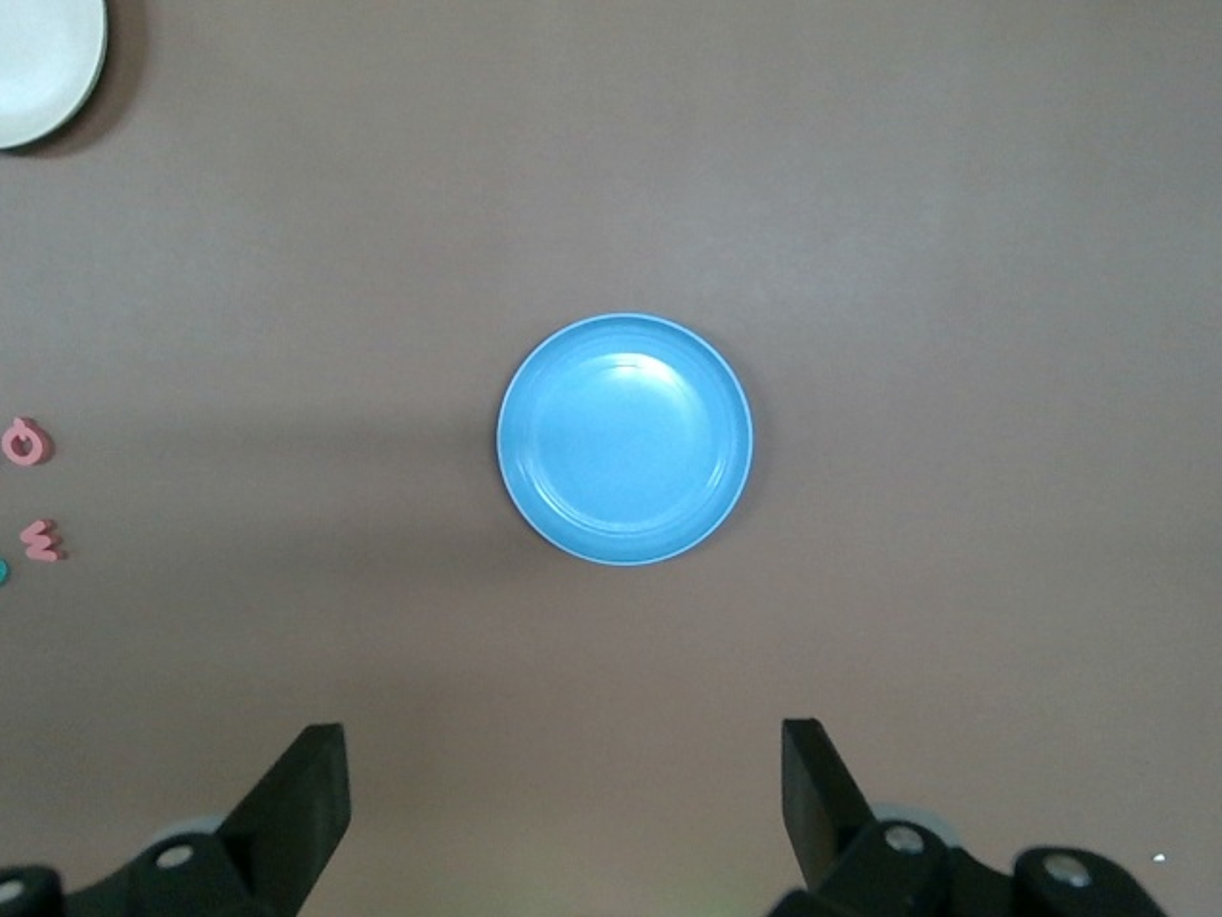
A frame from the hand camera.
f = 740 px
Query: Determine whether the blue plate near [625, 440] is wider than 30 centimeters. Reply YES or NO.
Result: NO.
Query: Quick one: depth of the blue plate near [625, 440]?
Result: 58.9 centimeters.
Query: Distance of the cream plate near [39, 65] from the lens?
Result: 55.0 centimeters.
